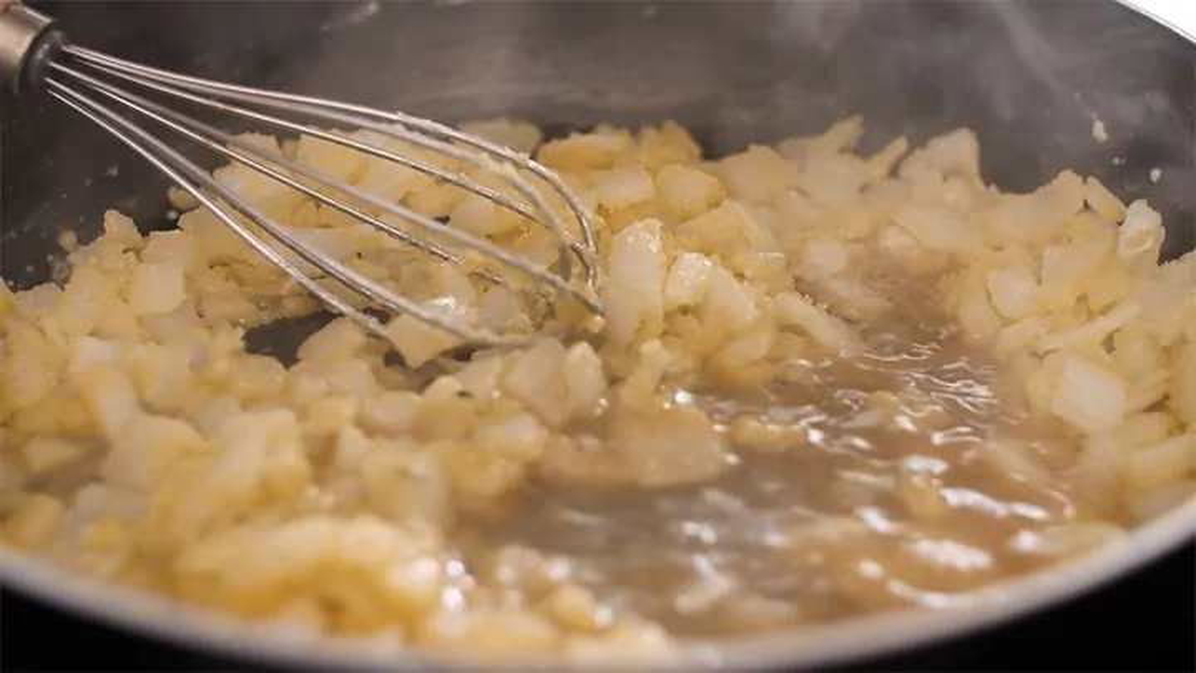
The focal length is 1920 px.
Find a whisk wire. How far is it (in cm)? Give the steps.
Pixel: (331, 185)
Opposite edges: (47, 80), (595, 280)
Size in the image = sqrt((595 - 47)**2 + (280 - 80)**2) = 583 px
True size ~ 11.0 cm
Depth = focal length * true size / size in the image = 1920 * 11.0 / 583 = 36.2 cm
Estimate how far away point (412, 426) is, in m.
0.35
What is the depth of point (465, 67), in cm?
44.9
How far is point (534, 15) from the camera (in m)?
0.44
